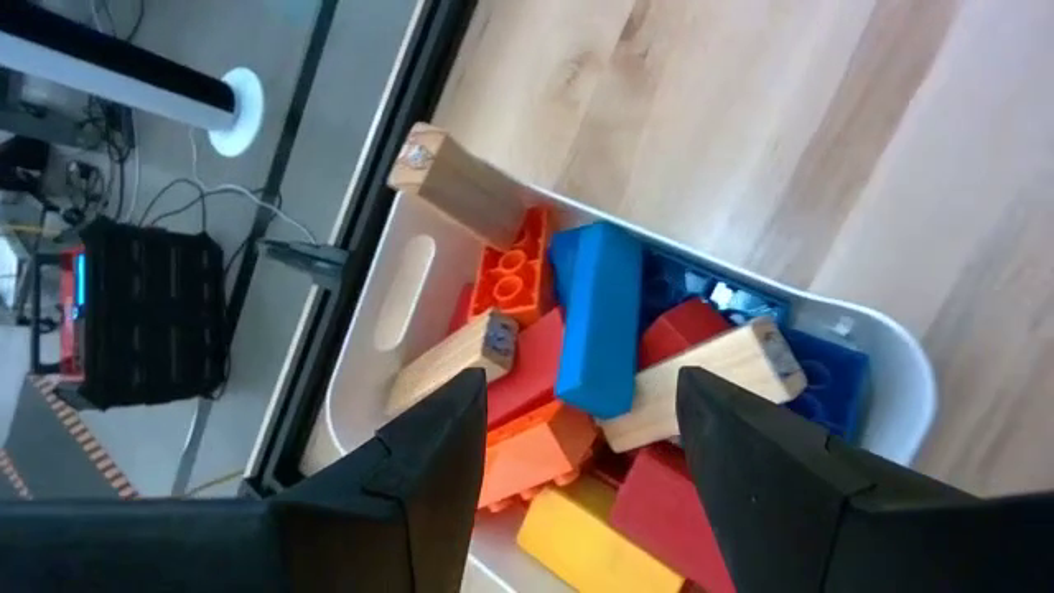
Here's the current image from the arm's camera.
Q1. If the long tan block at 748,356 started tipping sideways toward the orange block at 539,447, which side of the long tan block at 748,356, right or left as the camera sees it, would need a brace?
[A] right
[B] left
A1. B

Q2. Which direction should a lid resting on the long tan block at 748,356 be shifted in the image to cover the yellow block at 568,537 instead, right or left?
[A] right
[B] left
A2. B

